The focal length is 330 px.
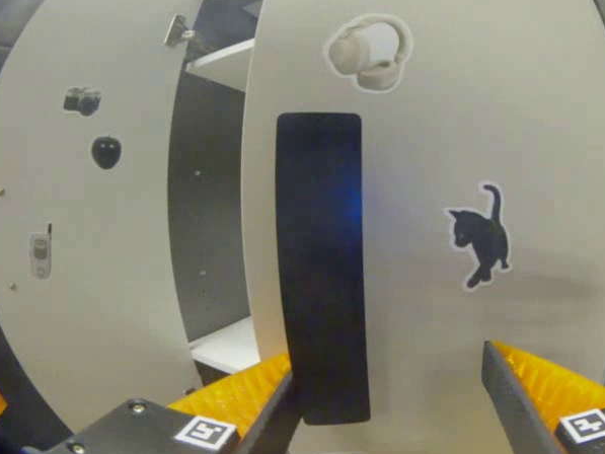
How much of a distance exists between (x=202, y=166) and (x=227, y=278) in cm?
19.9

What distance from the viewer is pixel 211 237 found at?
482 millimetres

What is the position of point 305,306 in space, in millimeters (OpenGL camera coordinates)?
(0, -34, -121)

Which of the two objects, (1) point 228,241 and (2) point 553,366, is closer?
(2) point 553,366

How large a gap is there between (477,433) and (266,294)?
153 millimetres

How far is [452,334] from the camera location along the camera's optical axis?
0.445 feet

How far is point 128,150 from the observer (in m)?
0.329

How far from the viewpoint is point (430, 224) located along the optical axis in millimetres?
135

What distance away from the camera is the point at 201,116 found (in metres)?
0.441

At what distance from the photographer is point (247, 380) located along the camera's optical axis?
119 mm

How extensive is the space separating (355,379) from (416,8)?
207mm

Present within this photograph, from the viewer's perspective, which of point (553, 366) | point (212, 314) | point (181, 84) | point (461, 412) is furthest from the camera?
point (212, 314)

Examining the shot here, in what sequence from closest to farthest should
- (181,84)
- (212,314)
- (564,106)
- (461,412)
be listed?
(564,106)
(461,412)
(181,84)
(212,314)

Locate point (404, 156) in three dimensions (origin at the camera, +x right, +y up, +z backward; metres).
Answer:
(0.045, 0.036, -0.135)

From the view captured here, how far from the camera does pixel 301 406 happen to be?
0.124 m

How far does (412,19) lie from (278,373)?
0.662ft

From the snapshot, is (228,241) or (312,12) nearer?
(312,12)

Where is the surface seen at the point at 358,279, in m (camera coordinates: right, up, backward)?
(0.020, -0.022, -0.119)

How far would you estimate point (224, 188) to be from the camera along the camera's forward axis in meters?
0.504

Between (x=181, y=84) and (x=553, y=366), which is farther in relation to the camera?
(x=181, y=84)

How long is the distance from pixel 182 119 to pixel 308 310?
0.392 meters

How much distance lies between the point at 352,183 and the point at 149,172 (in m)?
0.326

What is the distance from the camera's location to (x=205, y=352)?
0.421 m
